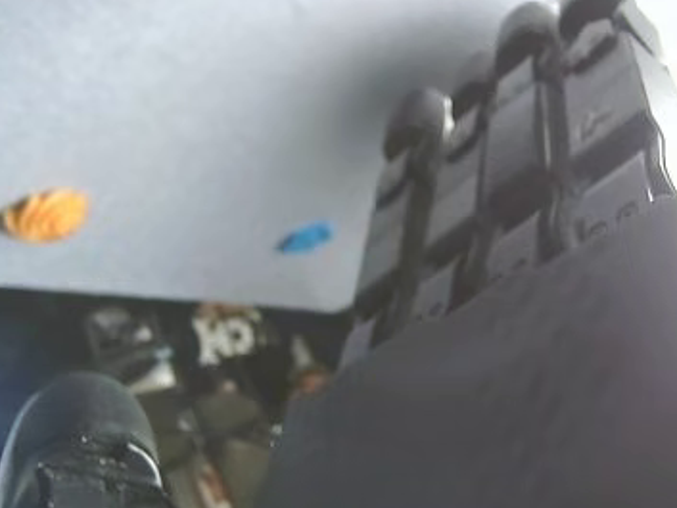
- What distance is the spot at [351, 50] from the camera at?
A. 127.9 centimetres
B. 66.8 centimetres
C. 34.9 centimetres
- C.
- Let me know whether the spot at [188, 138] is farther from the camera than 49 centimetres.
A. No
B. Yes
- A.
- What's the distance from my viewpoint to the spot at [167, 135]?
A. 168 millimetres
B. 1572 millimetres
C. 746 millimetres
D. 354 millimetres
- D.
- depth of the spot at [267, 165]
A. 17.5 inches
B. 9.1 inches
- A.
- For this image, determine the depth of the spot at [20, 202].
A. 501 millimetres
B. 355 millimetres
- B.
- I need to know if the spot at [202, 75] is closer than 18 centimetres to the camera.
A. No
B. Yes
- A.
